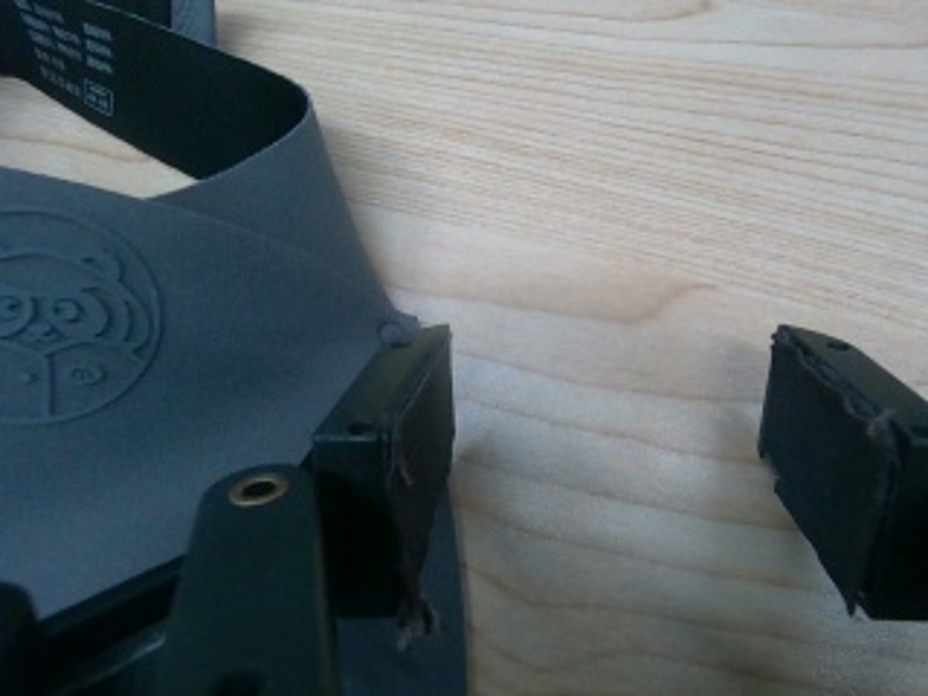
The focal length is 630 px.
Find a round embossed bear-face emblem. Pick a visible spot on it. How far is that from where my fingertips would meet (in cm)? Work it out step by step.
Where the fingertips would meet: pixel (596, 395), depth ≈ 11.2 cm
Round embossed bear-face emblem: pixel (47, 300), depth ≈ 7.4 cm
Ahead = object depth - fingertip depth = 7.4 - 11.2 = -3.8 cm
Right of the fingertips ≈ -6.8 cm
Down from the fingertips ≈ -1.4 cm
Distance = sqrt(ahead^2 + right^2 + down^2) = sqrt((-3.8)^2 + (-6.8)^2 + (-1.4)^2) = 7.9 cm
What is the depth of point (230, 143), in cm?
14.4
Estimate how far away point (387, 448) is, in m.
0.07
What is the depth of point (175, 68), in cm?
14.4
